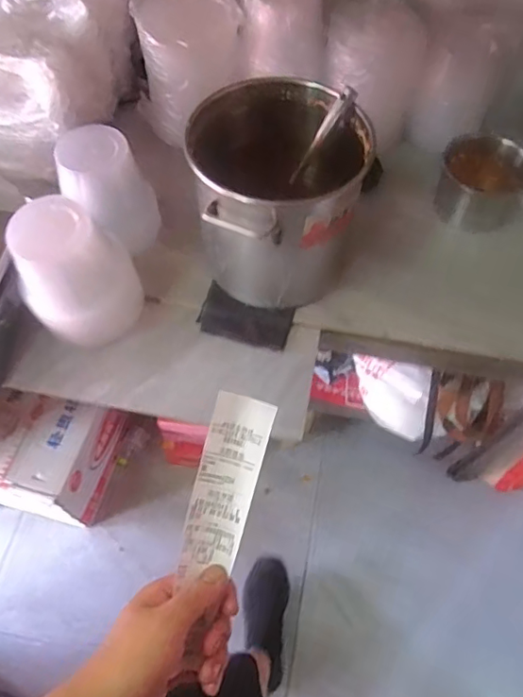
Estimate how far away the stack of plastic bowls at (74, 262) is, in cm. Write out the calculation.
Edge pixels: (11, 217), (131, 329)
Real size ≈ 24.2 cm
Size in the image = √((131 - 11)² + (329 - 217)²) = 164 px
Focal length ≈ 550 px
Distance = focal length · real size / size in the image = 550 · 24.2 / 164 = 81.2 cm
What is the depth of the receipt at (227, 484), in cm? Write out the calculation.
Edge pixels: (248, 397), (197, 576)
Real size ≈ 16.1 cm
Size in the image = √((248 - 197)² + (576 - 397)²) = 186 px
Distance = focal length · real size / size in the image = 550 · 16.1 / 186 = 47.6 cm
